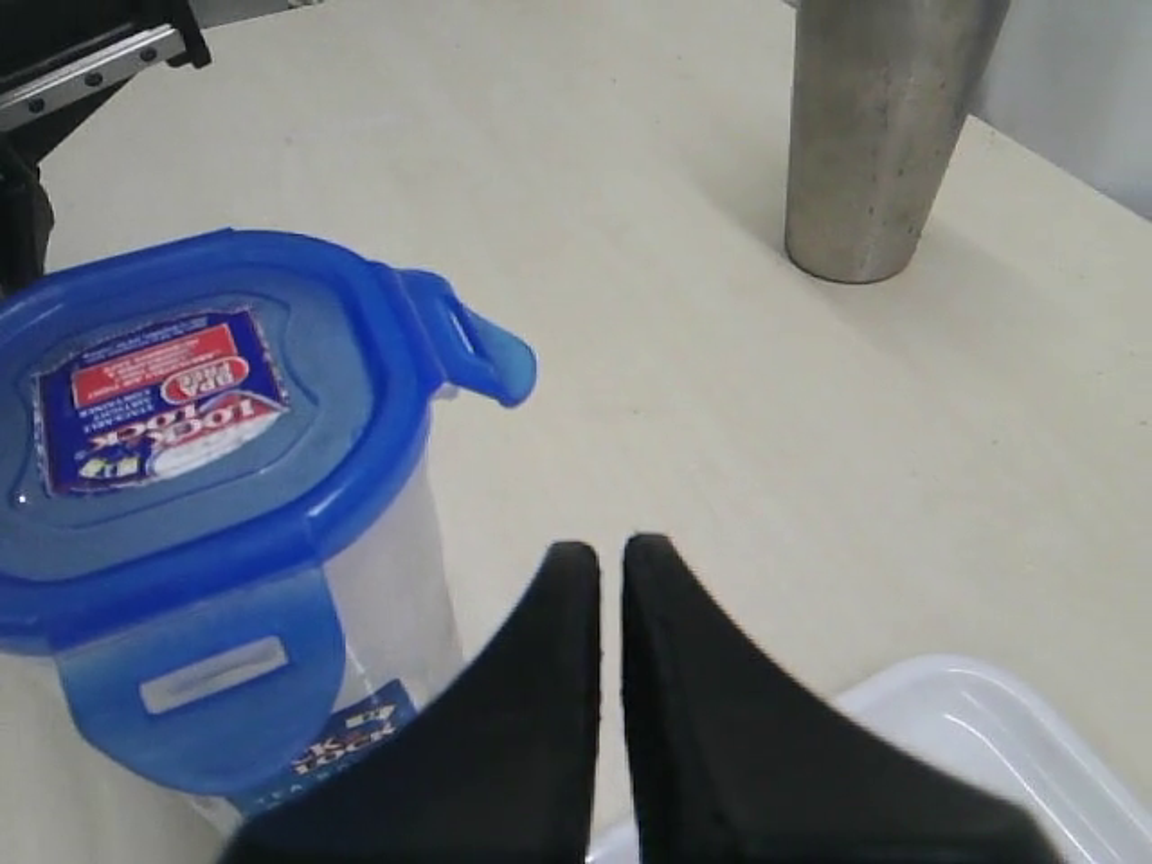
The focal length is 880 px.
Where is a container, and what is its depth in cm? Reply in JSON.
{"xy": [222, 571], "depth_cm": 12.0}
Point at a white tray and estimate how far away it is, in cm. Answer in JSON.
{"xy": [958, 711], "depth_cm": 28.7}
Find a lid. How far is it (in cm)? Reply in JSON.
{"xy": [213, 395], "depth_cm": 14.2}
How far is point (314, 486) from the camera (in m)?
0.128
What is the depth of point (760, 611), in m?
0.308
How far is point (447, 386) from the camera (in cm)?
14.9
